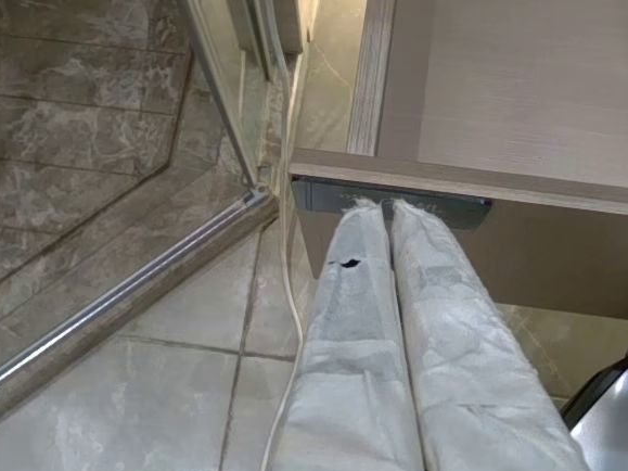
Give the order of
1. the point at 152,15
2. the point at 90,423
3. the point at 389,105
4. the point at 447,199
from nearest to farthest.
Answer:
the point at 447,199 → the point at 389,105 → the point at 90,423 → the point at 152,15

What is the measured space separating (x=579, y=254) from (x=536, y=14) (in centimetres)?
25.4

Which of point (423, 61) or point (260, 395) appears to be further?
point (260, 395)

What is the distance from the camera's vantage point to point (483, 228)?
334 mm

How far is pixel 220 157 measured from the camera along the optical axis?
30.48 inches

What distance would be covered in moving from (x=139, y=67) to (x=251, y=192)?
0.203 m

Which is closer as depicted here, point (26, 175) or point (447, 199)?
point (447, 199)

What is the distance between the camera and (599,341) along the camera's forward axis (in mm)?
706

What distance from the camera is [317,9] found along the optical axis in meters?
0.816

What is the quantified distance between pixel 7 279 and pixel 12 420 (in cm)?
14.5

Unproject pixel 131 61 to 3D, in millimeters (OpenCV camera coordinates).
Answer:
(-208, -198, 813)

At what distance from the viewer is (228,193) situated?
759 mm

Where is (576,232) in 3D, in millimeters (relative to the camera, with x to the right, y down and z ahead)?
(121, -2, 327)

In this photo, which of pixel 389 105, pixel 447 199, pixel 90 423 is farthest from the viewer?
pixel 90 423

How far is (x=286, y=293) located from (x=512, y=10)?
35.4 centimetres

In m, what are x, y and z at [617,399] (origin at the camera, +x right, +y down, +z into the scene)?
(0.205, 0.111, 0.472)

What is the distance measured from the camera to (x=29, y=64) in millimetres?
815

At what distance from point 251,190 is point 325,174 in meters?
0.449

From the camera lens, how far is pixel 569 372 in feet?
2.294

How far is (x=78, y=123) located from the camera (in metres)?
0.792

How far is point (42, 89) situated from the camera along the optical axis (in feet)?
2.642

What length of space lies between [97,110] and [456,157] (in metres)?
0.454
